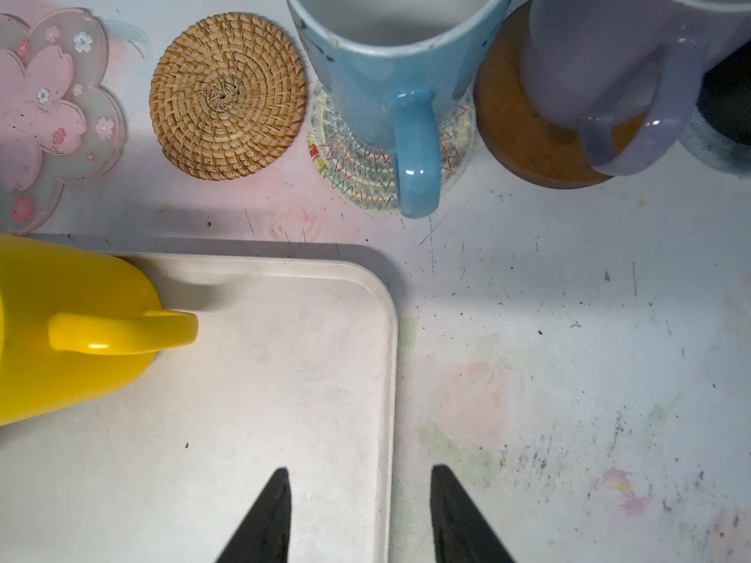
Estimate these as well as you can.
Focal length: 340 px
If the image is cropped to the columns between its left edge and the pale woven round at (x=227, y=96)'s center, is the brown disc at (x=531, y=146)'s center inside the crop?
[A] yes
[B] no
[B] no
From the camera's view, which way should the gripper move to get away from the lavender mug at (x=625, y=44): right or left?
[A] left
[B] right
[A] left
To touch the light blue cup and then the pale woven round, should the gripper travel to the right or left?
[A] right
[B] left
[B] left
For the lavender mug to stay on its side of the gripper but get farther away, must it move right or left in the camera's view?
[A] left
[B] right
[B] right
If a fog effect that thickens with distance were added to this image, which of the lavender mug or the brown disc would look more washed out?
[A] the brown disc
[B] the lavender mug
[A] the brown disc
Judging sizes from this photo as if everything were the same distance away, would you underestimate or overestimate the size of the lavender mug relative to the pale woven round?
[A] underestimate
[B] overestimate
[B] overestimate
